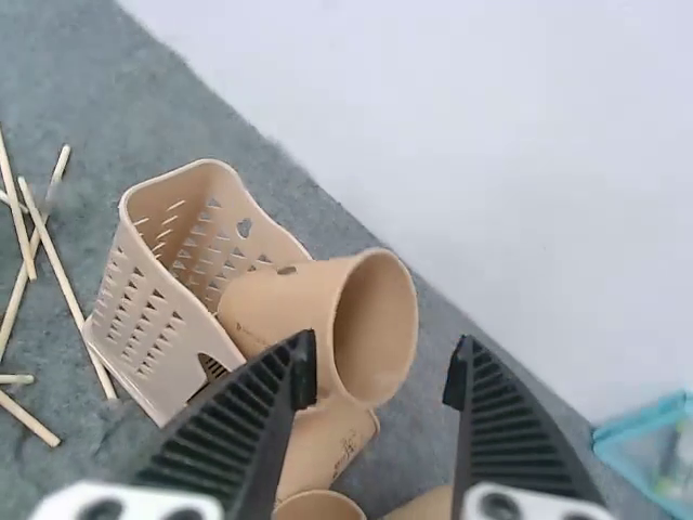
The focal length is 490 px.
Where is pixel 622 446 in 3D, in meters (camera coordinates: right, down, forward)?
(0.316, 0.222, 0.585)

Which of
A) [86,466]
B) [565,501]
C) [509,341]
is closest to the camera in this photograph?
[565,501]

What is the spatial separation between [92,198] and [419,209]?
310 millimetres

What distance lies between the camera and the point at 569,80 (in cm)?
38.4

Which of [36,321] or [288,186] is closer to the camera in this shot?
[36,321]

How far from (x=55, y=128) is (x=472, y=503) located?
1.584 ft

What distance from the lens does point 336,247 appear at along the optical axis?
0.519 metres

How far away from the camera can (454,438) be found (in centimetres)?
46.9

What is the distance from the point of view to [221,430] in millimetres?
89

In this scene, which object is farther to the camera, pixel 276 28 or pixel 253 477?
pixel 276 28

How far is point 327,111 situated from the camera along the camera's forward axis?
504mm

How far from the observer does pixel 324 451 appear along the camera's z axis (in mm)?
345

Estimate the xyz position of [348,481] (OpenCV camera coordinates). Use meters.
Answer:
(-0.008, 0.179, 0.398)

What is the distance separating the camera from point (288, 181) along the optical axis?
1.752 feet

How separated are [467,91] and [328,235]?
0.653ft

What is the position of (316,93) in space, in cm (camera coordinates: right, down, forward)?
(-4.2, -17.1, 49.9)

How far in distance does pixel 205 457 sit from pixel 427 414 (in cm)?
41.1

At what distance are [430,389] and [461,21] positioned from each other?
332 millimetres

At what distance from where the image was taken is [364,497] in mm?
398

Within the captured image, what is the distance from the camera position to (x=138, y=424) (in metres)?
0.344

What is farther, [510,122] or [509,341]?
[509,341]

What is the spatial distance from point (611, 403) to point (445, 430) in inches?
9.47

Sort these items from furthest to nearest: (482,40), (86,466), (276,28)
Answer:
(276,28) → (482,40) → (86,466)
